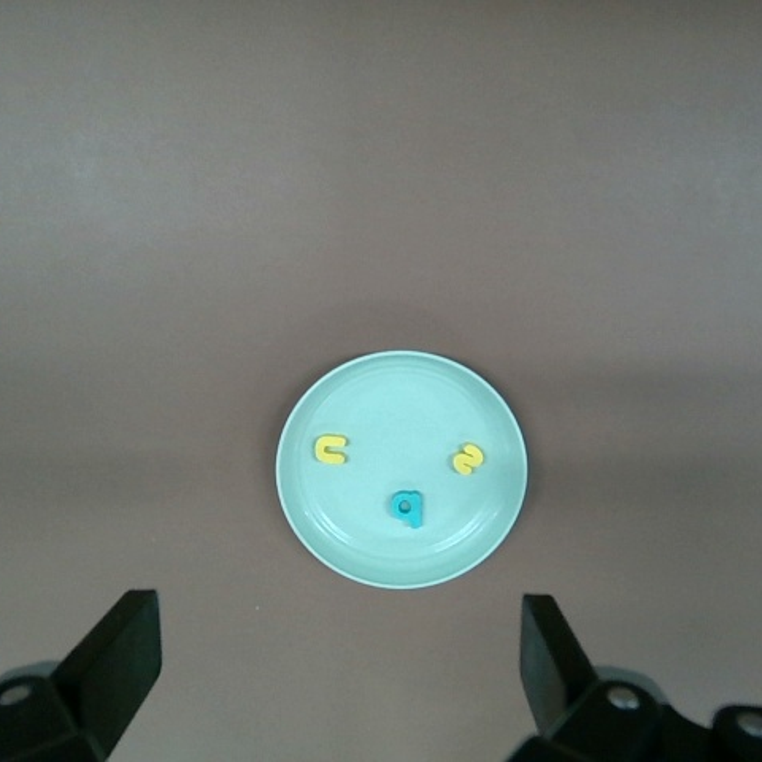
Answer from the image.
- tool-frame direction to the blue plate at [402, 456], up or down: Down
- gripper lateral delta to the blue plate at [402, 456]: Right by 27mm
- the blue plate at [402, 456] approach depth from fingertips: 339mm
